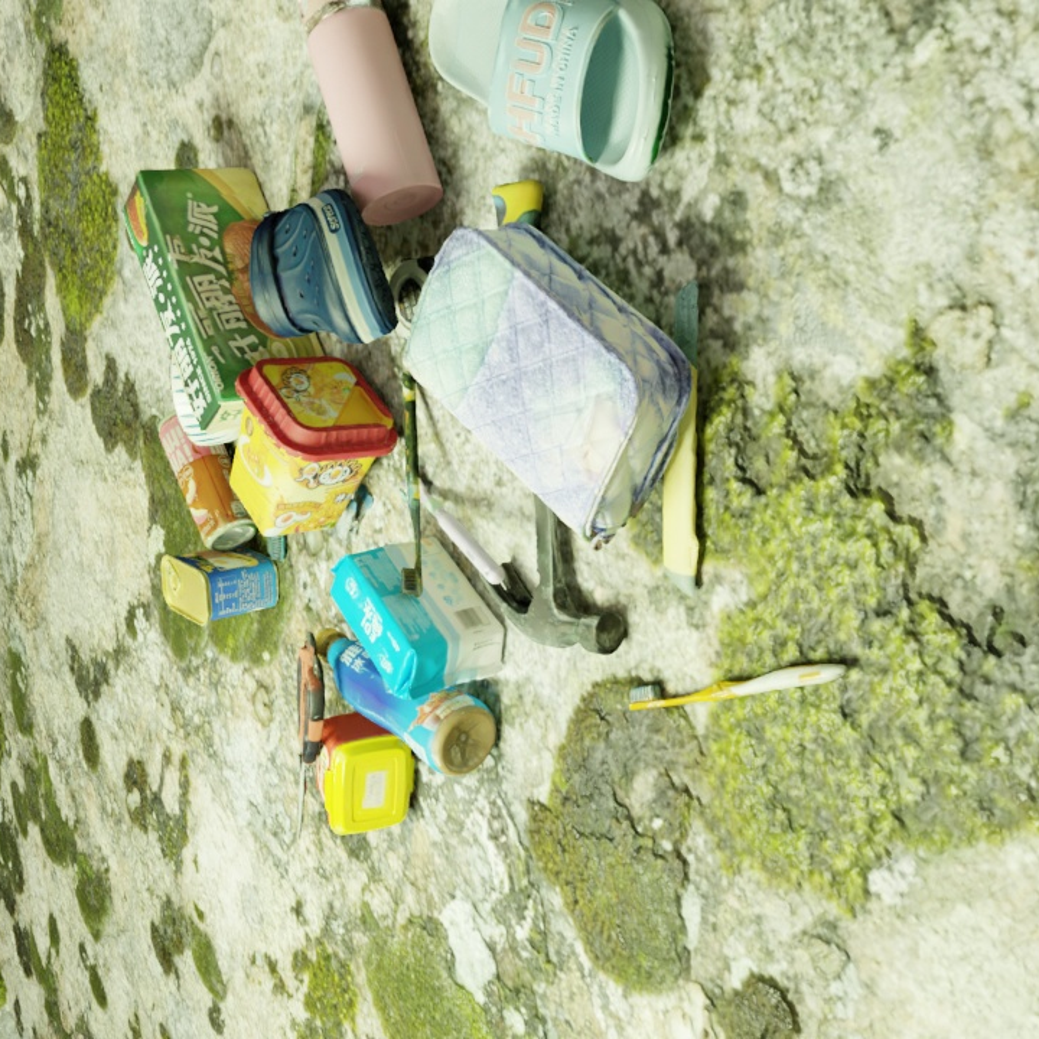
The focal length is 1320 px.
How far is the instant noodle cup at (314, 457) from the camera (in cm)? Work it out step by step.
Edges: (314, 357), (314, 530)
True size parallel to the image plane: about 14.5 cm
Size in the image = 530 - 357 = 173 px
Depth = focal length * true size / size in the image = 1320 * 14.5 / 173 = 110.6 cm
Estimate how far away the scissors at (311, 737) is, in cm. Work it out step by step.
Edges: (305, 642), (302, 830)
True size parallel to the image plane: about 17.0 cm
Size in the image = sqrt((305 - 302)^2 + (830 - 642)^2) = 188 px
Depth = focal length * true size / size in the image = 1320 * 17.0 / 188 = 119.4 cm
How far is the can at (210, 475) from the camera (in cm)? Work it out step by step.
Edges: (173, 415), (232, 549)
True size parallel to the image plane: about 14.9 cm
Size in the image = sqrt((232 - 173)^2 + (549 - 415)^2) = 146 px
Depth = focal length * true size / size in the image = 1320 * 14.9 / 146 = 134.7 cm
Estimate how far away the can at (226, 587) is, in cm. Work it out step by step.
Edges: (162, 590), (277, 582)
True size parallel to the image plane: about 11.7 cm
Size in the image = sqrt((277 - 162)^2 + (590 - 582)^2) = 115 px
Depth = focal length * true size / size in the image = 1320 * 11.7 / 115 = 134.3 cm
